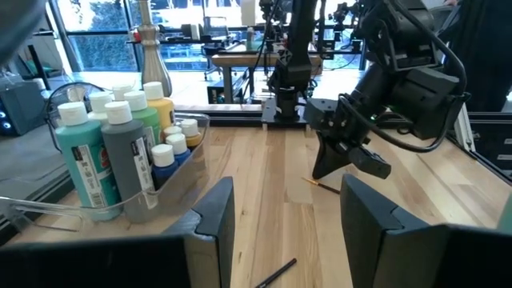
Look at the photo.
**If the wrist rolled 180 degrees so the camera is upside down, would the paint bottle seen at x=78, y=135 show up to the right or left of the thin dark-handled brush seen at x=314, y=182?**
right

**After mirroring the image horizontally, which of the two has the smaller x coordinate, the thin dark-handled brush seen at x=314, y=182 or the paint bottle seen at x=78, y=135?**
the thin dark-handled brush

**If the screen darkens row by row starting at the top, which of the thin dark-handled brush seen at x=314, y=182 or the paint bottle seen at x=78, y=135 goes dark first?**
the paint bottle

**If the photo were rotated 90 degrees clockwise, which would be further right: the white cap seen at x=118, y=108 or the thin dark-handled brush seen at x=314, y=182?**
the white cap

**If you moved each item into the custom-cut foam slot meant for the other, which would drop in easily, the paint bottle seen at x=78, y=135 or the white cap seen at x=118, y=108?**
the white cap

